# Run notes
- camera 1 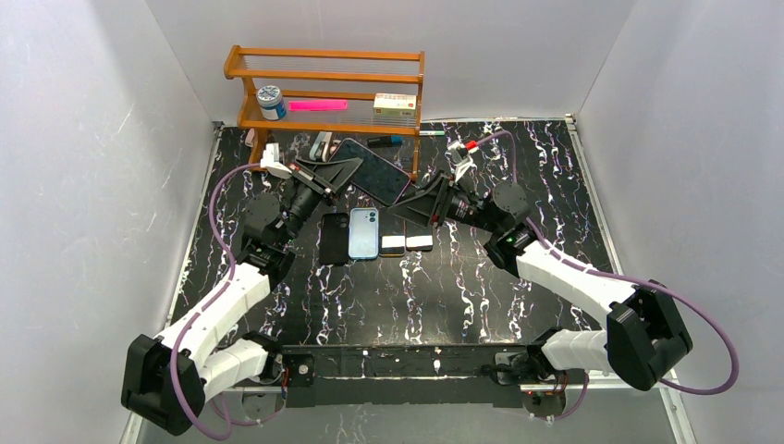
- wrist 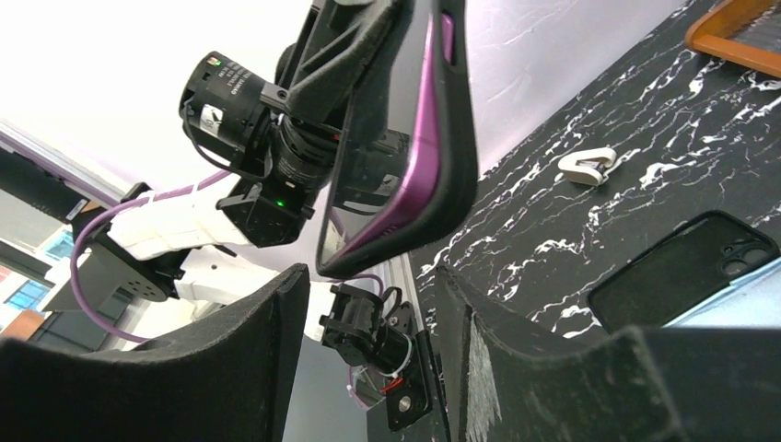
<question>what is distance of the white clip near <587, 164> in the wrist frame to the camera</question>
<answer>About 52.1 centimeters</answer>
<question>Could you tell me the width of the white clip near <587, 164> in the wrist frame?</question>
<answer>About 4.7 centimeters</answer>
